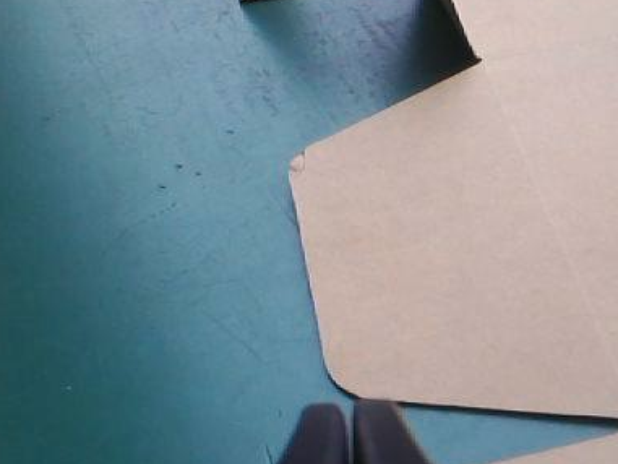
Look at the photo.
1. From this vantage point, how far off is the surface at (321,179) in centimetres? No need to be exact. Leave out the unit.
31
2. depth of the surface at (143,93)
(Unit: centimetres) No need to be exact. Leave out the unit.
34
3. Estimate depth: the surface at (145,370). (Unit: centimetres) No need to be exact. Leave out the unit.
26
4. If I'm looking through this camera, how far away is the surface at (615,111) in centimetres? No need to be exact. Leave out the unit.
33
5. Please report the distance between the lens and the surface at (584,172). (Unit: centimetres) No need to be exact. Leave out the unit.
31
6. What's the depth of the surface at (437,450) in this frame in centimetres? No need to be exact. Leave out the unit.
24
